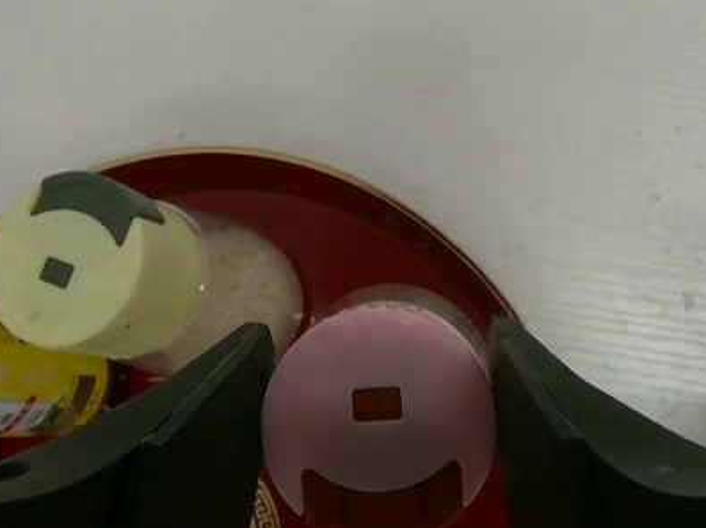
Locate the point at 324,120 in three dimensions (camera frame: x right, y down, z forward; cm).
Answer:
(-1.2, -6.1, 29.7)

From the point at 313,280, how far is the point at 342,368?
0.498ft

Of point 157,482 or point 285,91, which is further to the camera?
point 285,91

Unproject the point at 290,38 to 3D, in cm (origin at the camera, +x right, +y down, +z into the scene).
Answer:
(-2.7, -10.0, 30.9)

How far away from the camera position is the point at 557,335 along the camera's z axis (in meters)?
0.26

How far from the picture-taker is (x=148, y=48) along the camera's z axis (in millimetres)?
326

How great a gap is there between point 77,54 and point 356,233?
16.7cm

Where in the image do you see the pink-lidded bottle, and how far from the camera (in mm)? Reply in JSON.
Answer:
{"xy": [377, 436], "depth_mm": 131}

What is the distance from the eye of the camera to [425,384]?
130mm

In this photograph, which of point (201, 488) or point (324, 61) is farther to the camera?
point (324, 61)

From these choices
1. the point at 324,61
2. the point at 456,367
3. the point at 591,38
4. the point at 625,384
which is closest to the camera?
the point at 456,367

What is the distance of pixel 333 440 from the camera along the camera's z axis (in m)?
0.13

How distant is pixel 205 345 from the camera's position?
225 millimetres

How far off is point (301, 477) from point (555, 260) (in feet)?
0.53

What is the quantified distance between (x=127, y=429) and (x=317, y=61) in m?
0.24

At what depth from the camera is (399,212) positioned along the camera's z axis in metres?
0.25

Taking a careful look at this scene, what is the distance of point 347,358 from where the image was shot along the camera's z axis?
0.432 feet

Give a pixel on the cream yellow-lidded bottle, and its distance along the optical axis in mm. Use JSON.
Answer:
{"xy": [95, 262], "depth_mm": 183}

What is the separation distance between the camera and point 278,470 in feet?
0.45
